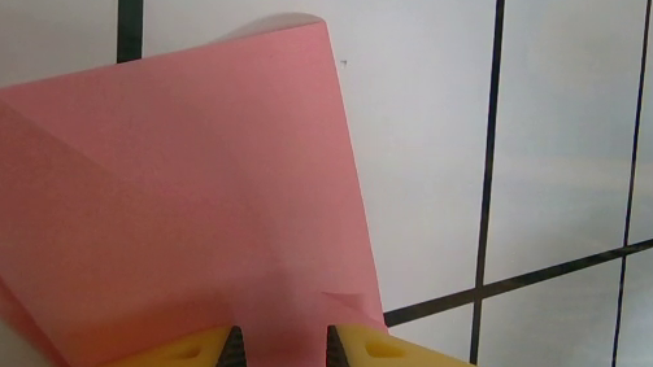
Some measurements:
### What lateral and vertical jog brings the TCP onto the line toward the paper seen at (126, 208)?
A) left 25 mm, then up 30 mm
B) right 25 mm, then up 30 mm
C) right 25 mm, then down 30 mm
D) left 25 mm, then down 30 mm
A

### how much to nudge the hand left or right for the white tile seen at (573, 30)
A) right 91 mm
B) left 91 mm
A

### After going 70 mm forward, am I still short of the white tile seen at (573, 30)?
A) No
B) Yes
B

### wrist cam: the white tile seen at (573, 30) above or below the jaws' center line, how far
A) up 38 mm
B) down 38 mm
A

